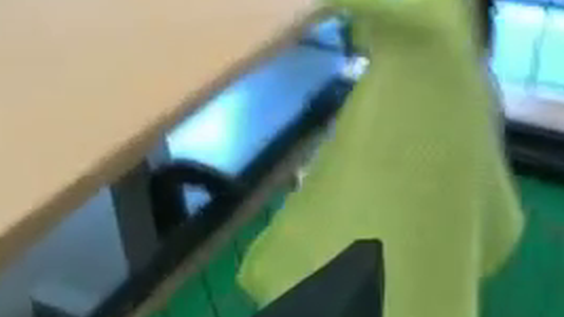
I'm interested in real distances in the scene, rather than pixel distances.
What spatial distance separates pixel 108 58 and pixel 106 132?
0.165 m

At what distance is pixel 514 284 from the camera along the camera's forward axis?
49.5 centimetres

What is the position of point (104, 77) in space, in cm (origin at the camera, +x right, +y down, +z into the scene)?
(-18.0, -8.5, 75.9)

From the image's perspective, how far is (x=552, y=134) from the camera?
0.640 metres

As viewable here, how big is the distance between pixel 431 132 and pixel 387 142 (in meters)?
0.013

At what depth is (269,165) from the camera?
2.057 feet

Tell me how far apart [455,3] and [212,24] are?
2.386ft

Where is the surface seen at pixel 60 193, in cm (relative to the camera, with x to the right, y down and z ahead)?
(-17.3, 2.8, 59.0)

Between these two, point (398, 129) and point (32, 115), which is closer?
point (398, 129)

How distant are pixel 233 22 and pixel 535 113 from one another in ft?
1.297

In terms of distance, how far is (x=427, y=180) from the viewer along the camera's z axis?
0.183 meters

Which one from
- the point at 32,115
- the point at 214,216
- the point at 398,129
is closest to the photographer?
the point at 398,129

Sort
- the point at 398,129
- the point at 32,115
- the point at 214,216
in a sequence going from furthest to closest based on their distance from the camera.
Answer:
the point at 32,115 → the point at 214,216 → the point at 398,129

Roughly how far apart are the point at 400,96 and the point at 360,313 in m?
0.102

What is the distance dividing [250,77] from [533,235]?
15.73 inches

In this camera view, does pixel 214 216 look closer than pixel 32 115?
Yes

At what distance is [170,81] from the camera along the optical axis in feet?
2.447

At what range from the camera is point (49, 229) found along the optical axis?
23.02 inches

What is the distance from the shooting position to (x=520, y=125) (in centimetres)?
65.7

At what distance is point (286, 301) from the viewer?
3.28 inches

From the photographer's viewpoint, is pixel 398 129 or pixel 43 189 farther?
pixel 43 189

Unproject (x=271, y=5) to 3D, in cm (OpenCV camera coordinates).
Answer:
(-1.0, -20.3, 92.6)

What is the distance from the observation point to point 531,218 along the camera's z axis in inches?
21.94
